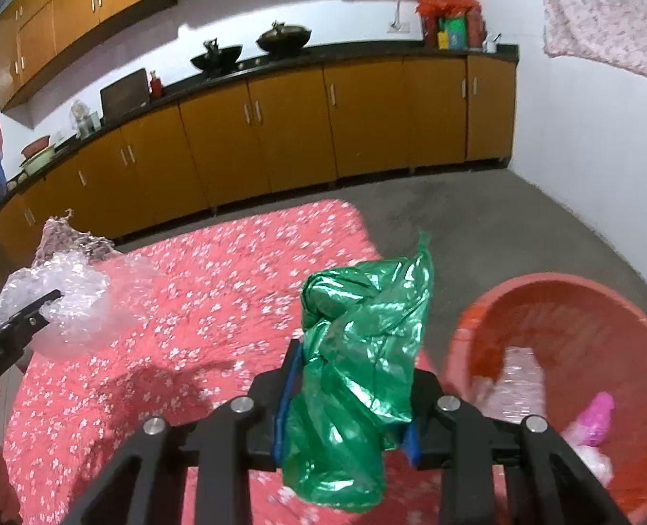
the crumpled green plastic bag at (362, 362) distance to camera: 0.09 m.
real distance the crumpled green plastic bag at (362, 362) to the surface at (99, 225): 2.10 m.
the surface at (166, 135) distance to camera: 1.32 m.
nearer of the surface at (99, 225) and the surface at (393, 374): The surface at (393, 374).
